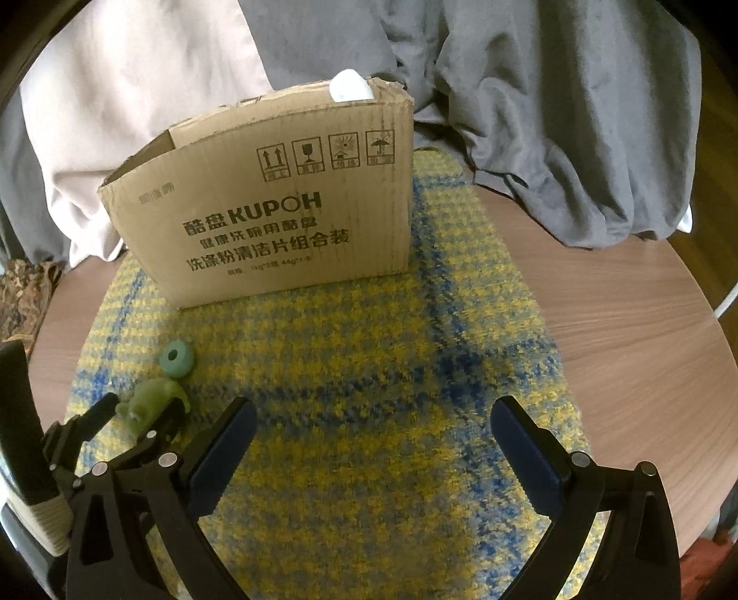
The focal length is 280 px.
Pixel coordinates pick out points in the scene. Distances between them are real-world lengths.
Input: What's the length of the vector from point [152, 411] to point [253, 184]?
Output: About 17.2 centimetres.
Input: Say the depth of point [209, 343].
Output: About 21.7 centimetres.
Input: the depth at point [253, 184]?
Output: About 15.3 centimetres.
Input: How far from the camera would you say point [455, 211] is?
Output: About 30.4 centimetres.
